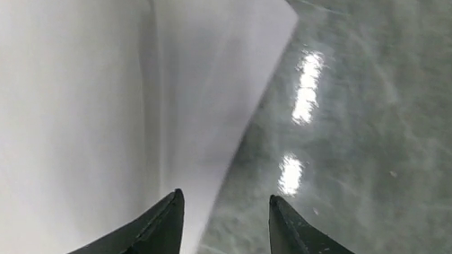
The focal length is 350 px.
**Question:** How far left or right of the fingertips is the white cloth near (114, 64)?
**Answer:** left 5.0 cm

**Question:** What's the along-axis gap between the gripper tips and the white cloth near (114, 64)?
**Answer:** ~4.8 cm

